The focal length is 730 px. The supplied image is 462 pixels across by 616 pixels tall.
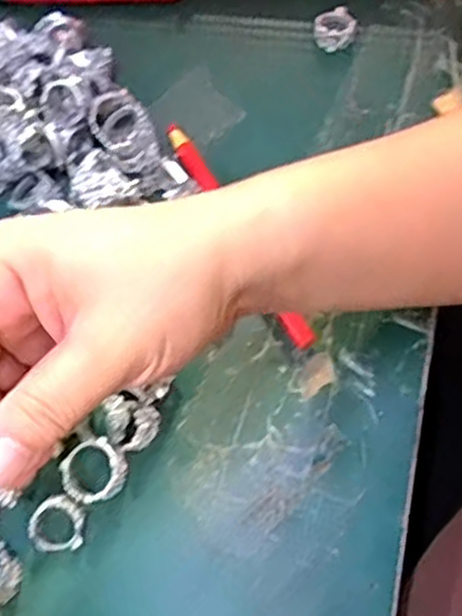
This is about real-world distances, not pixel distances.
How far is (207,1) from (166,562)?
305mm

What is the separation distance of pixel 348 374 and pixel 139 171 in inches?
5.64

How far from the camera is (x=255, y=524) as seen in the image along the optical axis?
1.007 ft

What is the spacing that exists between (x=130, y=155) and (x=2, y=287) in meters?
0.163

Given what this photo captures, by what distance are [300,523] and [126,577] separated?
0.247 feet

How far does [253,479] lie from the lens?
31.4cm

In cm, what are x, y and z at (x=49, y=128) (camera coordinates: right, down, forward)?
(-9.0, -9.0, 36.5)

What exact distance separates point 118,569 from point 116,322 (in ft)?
0.446

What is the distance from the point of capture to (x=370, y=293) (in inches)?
10.91

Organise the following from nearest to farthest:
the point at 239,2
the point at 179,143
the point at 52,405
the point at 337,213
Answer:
the point at 52,405
the point at 337,213
the point at 179,143
the point at 239,2

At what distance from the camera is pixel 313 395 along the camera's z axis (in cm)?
32.6

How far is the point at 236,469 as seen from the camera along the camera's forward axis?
0.317m

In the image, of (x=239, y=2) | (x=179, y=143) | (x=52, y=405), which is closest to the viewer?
(x=52, y=405)

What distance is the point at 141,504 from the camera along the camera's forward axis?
1.034 feet

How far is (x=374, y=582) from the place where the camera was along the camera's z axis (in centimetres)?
29.6

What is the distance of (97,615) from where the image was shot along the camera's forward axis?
298 mm

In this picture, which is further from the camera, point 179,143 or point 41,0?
point 41,0

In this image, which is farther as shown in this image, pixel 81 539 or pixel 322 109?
pixel 322 109

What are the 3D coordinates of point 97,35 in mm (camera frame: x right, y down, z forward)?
(-76, -155, 416)

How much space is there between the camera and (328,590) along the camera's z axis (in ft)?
0.971

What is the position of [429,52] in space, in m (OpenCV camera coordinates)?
(0.110, -0.141, 0.398)

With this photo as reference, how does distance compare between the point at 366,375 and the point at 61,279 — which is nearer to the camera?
the point at 61,279

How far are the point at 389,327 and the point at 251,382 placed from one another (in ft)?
0.225
